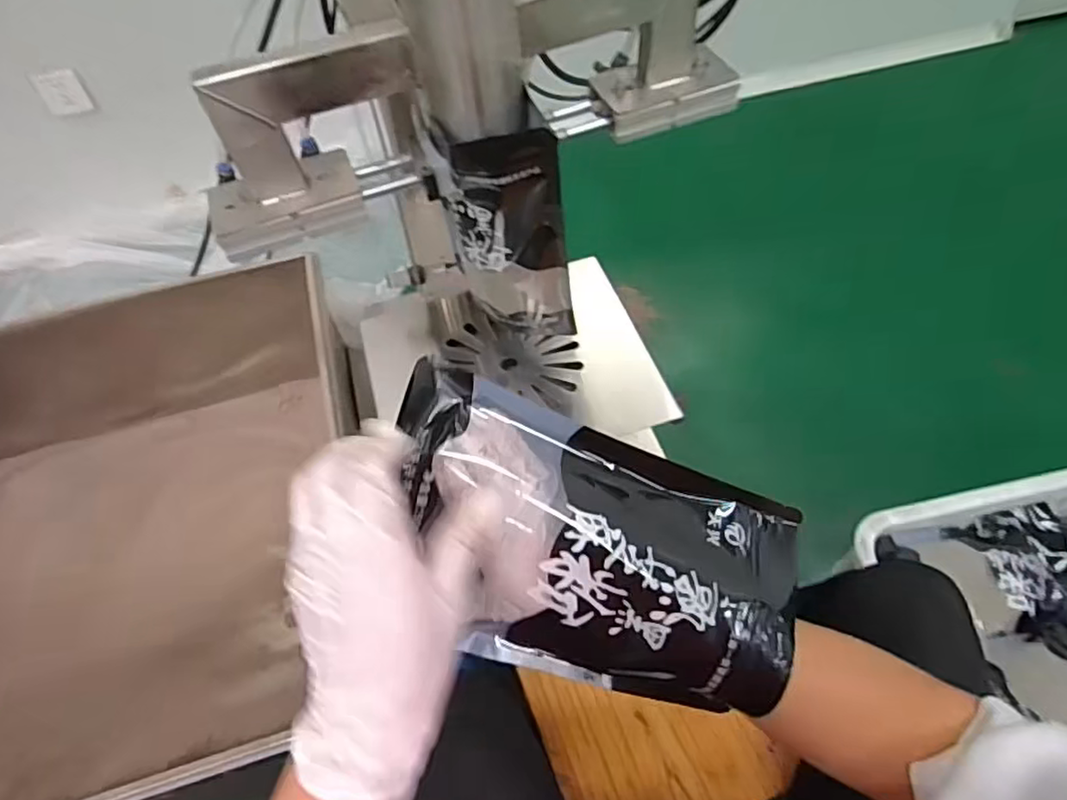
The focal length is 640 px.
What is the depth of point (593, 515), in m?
0.344
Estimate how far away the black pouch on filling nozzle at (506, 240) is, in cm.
55.3
